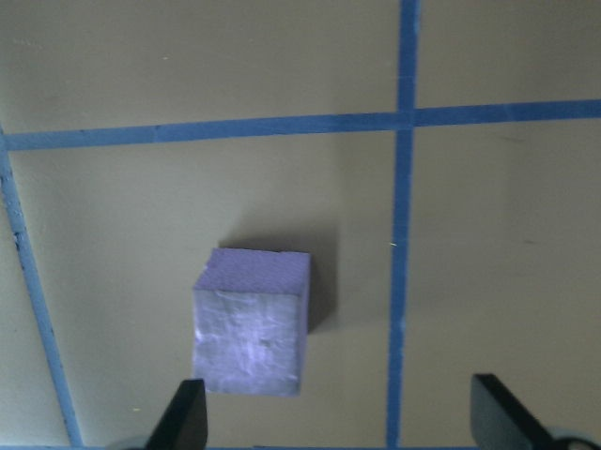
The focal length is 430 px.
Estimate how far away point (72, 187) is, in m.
0.265
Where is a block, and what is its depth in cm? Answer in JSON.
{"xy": [252, 323], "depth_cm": 22.4}
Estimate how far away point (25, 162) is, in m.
0.261
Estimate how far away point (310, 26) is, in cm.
22.7
